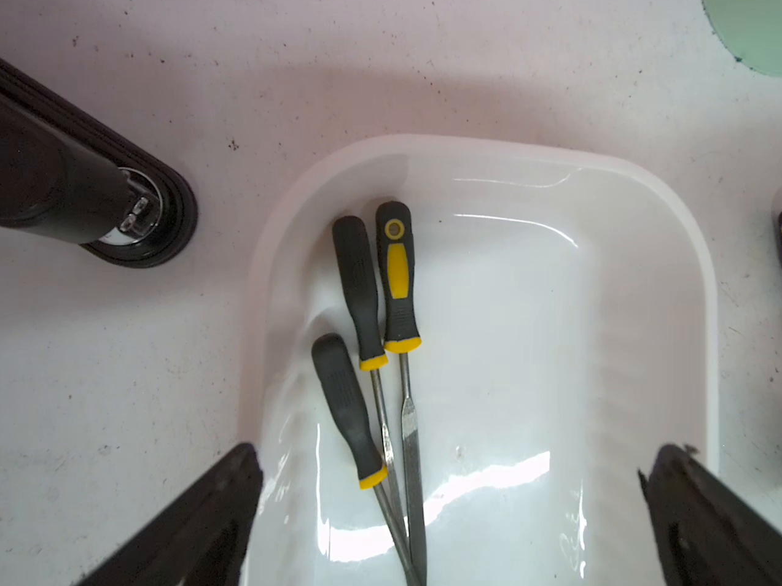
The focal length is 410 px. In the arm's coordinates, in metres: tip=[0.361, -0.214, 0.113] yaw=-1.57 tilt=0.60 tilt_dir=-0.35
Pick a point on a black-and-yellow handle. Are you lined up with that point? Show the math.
Black-and-yellow handle: at (395, 235)
Spot straight below the gripper: (406, 372)
Gap right in the image ≈ -0.007 m
Gap up in the image ≈ 0.058 m
Image right, in the arm's axes = (cos(yaw), sin(yaw)) = (cos(-1.57), sin(-1.57)) = (0.001, -1.000)
Image up, in the arm's axes = (-sin(yaw), cos(yaw)) = (1.000, 0.001)
Move = gap right · image right + gap up · image up = -0.007 · (0.001, -1.000) + 0.058 · (1.000, 0.001) = (0.058, 0.007) m
Goal = tip + move = (0.361, -0.214) + (0.058, 0.007) = (0.419, -0.207) m
Length of the move = √(0.058² + 0.007²) = 0.058 m
Lined up (within 0.02 m)? 0.058 ≥ 0.02, so no
